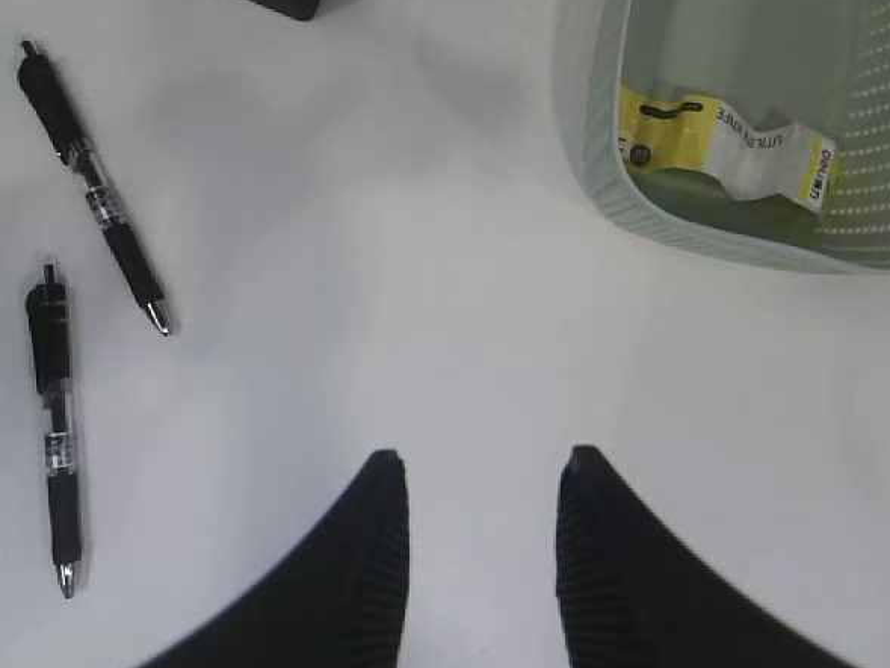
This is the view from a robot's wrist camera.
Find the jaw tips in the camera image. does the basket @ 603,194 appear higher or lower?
higher
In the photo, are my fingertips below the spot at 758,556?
no
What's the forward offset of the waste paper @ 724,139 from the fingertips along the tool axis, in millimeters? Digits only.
258
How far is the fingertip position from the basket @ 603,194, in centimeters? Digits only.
22.9
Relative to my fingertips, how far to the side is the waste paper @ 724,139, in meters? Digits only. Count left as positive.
-0.123
